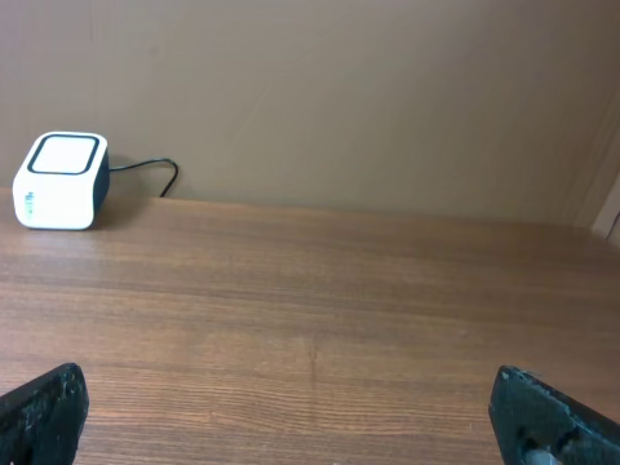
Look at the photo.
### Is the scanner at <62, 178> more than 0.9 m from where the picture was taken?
no

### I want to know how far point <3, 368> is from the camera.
0.302 m

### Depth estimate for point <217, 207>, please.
0.602 m

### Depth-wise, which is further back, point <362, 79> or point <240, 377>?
point <362, 79>

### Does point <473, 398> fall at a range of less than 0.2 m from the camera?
no

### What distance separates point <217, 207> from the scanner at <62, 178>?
0.203 m

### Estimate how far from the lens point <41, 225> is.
0.484 m

